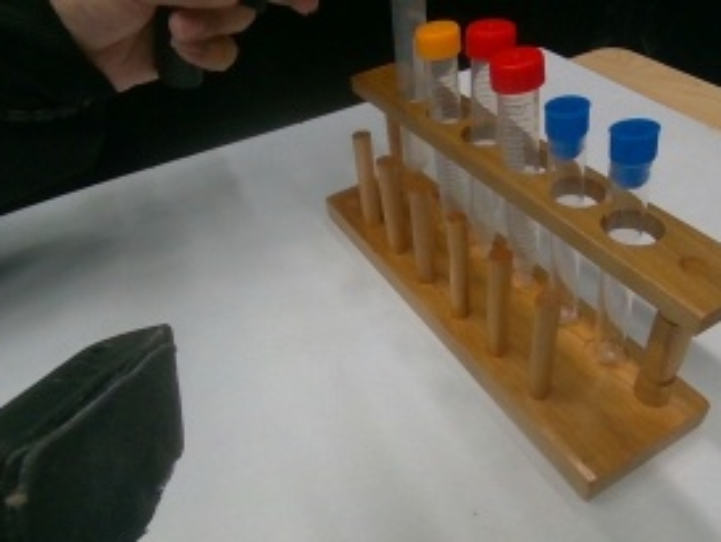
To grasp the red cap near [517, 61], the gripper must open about 0.020 m.
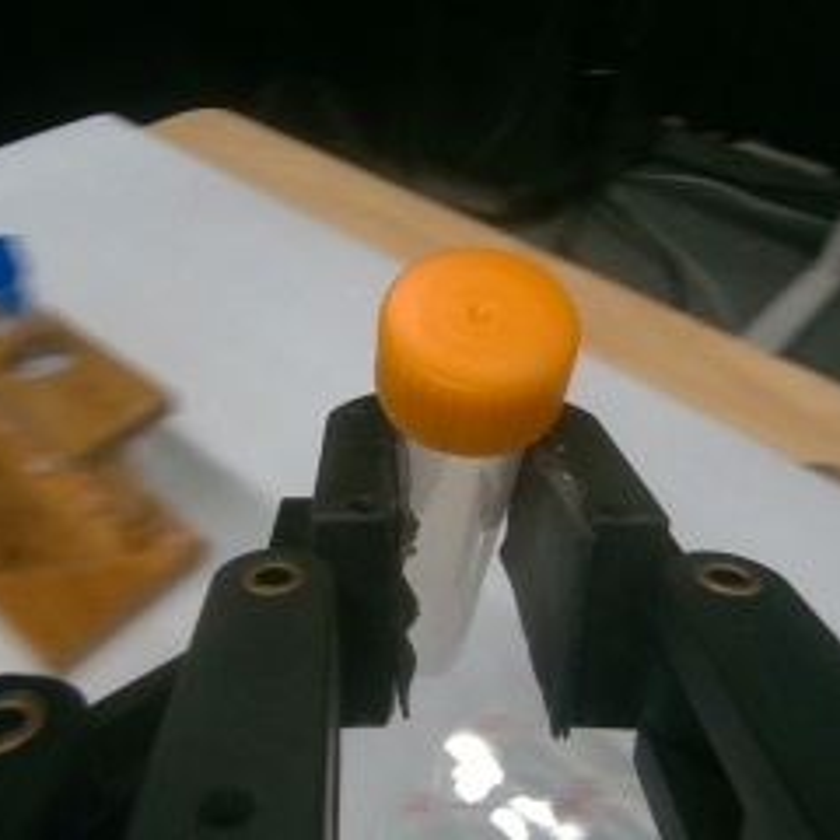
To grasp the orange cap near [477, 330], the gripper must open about 0.017 m.
